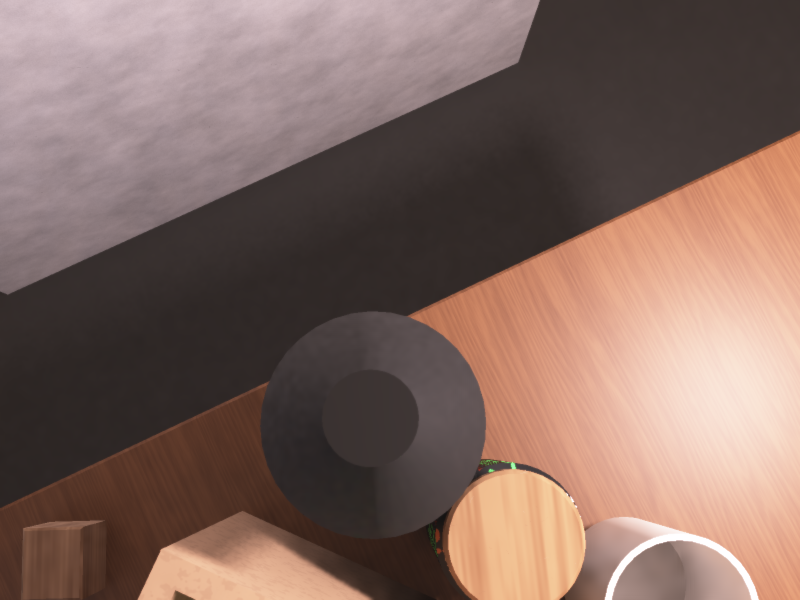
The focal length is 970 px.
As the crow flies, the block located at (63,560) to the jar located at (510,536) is 26.1 centimetres.
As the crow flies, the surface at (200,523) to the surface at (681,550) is 29.2 centimetres.
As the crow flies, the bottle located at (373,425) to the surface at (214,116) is 75.8 centimetres.
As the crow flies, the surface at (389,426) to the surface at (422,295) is 94.5 centimetres.
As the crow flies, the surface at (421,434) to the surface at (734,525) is 35.3 centimetres.
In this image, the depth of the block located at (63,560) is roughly 54.6 centimetres.
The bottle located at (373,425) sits 30.0 centimetres from the camera.
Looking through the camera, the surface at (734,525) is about 60.3 centimetres away.
